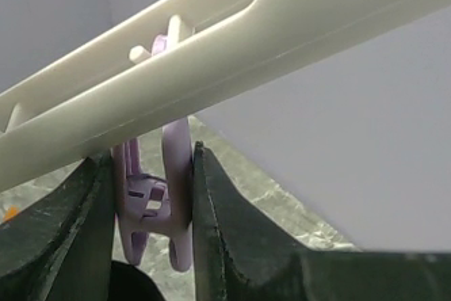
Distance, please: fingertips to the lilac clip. 1.1 cm
